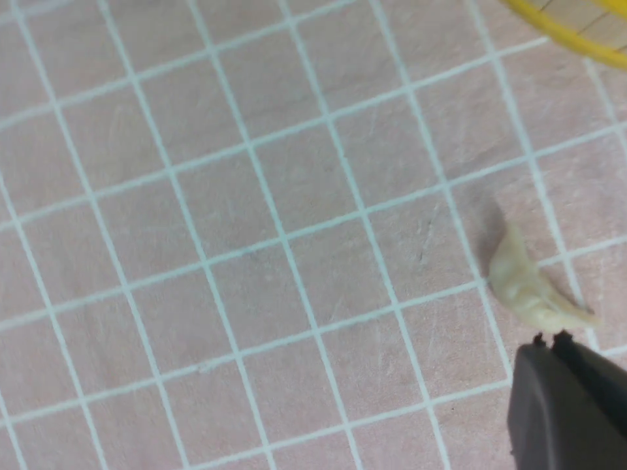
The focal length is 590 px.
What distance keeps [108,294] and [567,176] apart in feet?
0.72

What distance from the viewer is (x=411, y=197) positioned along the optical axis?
0.900ft

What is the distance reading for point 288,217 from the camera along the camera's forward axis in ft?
0.91

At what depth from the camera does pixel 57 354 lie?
285mm

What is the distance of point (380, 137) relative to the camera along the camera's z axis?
275mm

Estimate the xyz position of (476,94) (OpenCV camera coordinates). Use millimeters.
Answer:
(75, -64, 273)

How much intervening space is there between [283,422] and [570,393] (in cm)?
20.6

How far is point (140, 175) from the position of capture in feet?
0.92

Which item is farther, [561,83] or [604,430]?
[561,83]

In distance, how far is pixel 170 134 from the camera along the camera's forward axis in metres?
0.28

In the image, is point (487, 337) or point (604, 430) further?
point (487, 337)

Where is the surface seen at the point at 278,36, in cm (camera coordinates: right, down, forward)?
(-1.6, -9.3, 27.9)

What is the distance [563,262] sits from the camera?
270mm

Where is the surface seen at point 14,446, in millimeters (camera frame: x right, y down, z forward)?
(-144, 103, 287)

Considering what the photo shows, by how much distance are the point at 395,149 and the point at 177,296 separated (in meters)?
0.12

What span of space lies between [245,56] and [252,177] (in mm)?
57

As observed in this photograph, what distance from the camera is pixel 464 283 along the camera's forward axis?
27.3cm

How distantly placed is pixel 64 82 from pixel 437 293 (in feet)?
0.66

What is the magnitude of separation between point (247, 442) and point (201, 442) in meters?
0.02

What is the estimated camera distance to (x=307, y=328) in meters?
0.28
